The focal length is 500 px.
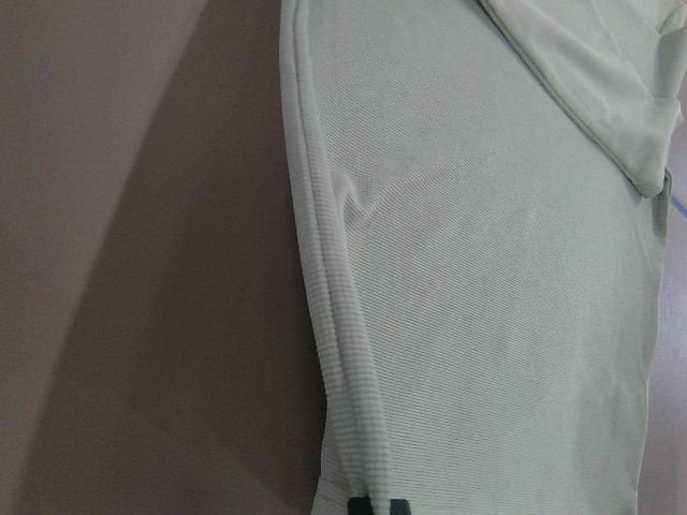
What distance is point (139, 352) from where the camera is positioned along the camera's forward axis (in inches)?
8.62

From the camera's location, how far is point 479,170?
36.8 centimetres

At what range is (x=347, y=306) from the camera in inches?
7.48

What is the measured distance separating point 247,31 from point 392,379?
0.698 feet

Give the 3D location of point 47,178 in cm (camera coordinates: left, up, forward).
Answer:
(12.0, 3.3, 20.2)

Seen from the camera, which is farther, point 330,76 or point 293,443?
point 330,76

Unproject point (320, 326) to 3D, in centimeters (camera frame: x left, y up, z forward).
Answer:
(0.9, -2.5, 19.0)

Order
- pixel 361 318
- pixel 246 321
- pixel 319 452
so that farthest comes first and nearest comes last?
pixel 319 452, pixel 246 321, pixel 361 318

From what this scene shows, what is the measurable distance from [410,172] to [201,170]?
14.1 cm

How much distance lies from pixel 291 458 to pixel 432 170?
202 mm

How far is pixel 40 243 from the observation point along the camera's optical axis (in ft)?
0.654

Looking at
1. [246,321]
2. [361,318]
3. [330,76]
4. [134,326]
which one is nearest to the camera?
[361,318]

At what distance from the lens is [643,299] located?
51.5 cm

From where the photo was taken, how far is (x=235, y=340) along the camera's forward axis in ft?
0.808

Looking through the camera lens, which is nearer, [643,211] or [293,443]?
[293,443]

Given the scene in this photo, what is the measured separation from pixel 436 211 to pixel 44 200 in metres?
0.229

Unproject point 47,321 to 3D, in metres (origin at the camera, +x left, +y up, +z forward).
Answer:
(0.118, -0.024, 0.199)

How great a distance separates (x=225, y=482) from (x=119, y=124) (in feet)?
0.566

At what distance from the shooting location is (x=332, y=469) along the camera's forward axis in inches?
7.62

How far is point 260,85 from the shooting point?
26.4 centimetres

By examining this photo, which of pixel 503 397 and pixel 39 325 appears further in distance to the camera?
pixel 503 397

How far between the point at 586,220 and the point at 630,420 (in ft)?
0.652

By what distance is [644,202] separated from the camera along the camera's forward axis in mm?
533
